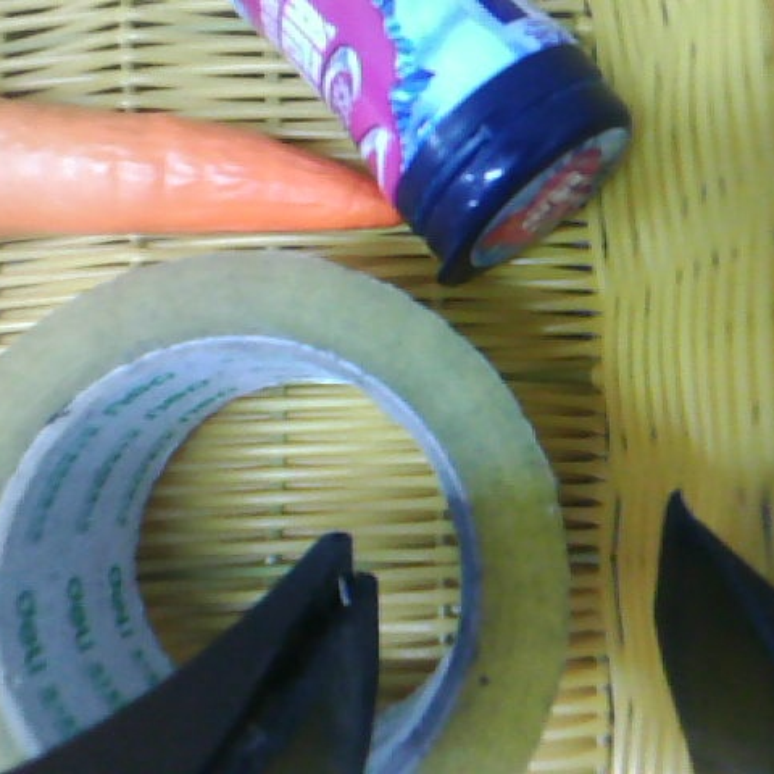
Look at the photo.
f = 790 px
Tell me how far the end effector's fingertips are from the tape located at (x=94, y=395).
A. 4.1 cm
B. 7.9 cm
B
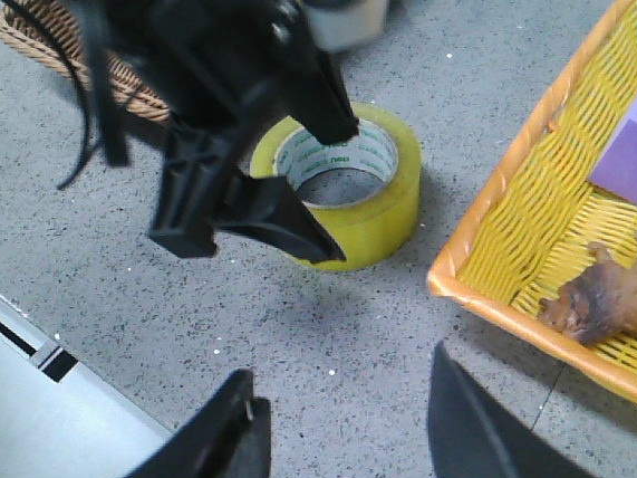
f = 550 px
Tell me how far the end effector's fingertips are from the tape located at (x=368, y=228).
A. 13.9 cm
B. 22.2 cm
B
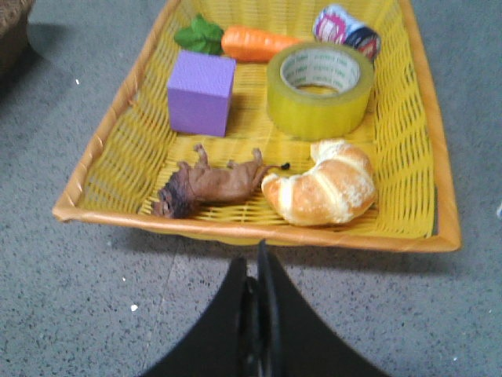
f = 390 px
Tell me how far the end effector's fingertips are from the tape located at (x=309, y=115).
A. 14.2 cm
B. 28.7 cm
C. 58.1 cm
B
